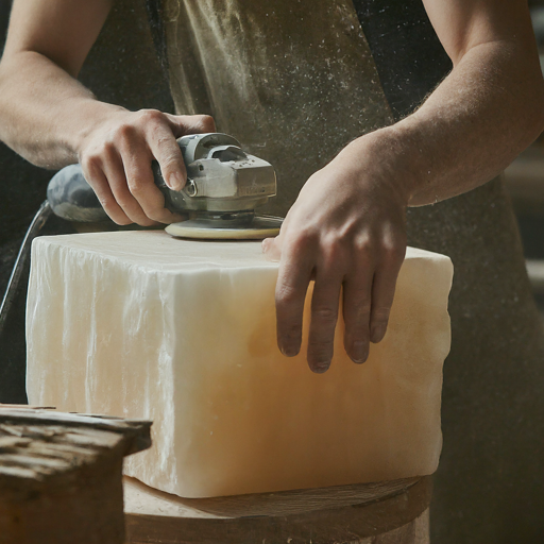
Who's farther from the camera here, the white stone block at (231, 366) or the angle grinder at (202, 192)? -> The angle grinder
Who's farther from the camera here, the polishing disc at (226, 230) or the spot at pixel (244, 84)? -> The spot at pixel (244, 84)
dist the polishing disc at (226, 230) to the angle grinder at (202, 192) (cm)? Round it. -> Approx. 4 centimeters
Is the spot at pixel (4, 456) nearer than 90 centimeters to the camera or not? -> Yes
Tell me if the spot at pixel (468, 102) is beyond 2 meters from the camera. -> No
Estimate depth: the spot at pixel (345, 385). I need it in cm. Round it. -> Approx. 91 centimeters
